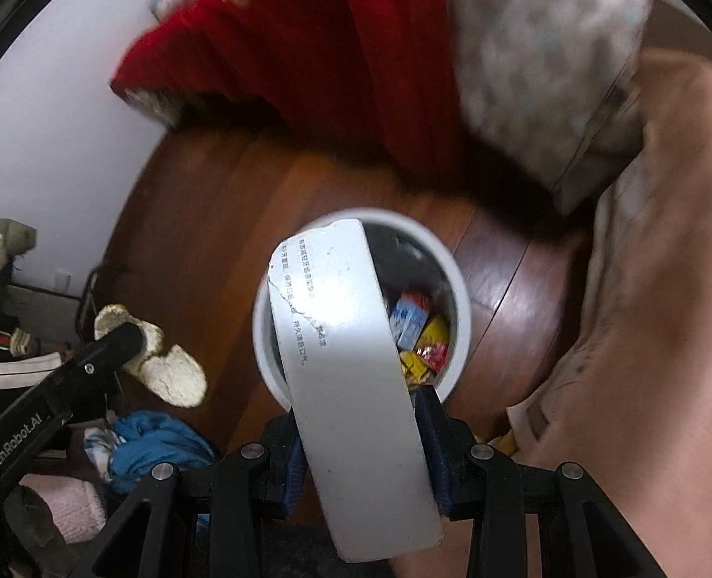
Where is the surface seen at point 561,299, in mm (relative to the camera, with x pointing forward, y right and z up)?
(457, 361, -12)

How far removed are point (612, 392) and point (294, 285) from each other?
7.69 inches

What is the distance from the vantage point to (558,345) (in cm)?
44.3

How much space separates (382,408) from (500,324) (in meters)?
0.481

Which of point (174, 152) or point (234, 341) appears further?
point (174, 152)

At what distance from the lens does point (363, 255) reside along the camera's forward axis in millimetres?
92

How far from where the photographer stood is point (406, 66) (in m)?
0.316

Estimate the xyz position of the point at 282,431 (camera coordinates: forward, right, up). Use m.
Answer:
(0.081, -0.022, -0.041)

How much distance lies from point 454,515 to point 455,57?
42.6 cm

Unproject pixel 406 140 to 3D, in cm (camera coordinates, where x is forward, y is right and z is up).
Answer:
(47.0, 8.1, 24.9)

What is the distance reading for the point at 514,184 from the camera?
1.746 feet

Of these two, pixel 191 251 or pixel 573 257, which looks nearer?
pixel 573 257

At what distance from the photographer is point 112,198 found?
3.320ft

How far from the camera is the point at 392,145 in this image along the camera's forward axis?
514 millimetres

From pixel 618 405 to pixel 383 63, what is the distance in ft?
1.406

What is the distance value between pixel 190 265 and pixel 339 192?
50.9cm

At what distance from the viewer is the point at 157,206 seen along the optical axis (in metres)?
1.022

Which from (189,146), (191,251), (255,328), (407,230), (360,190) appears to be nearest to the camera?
(407,230)

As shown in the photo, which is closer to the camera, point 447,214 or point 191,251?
point 447,214

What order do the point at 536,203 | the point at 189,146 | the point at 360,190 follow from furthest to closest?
the point at 189,146, the point at 360,190, the point at 536,203

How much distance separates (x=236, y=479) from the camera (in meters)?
0.059

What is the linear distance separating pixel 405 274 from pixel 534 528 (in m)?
0.341

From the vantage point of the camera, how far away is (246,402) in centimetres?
65.5
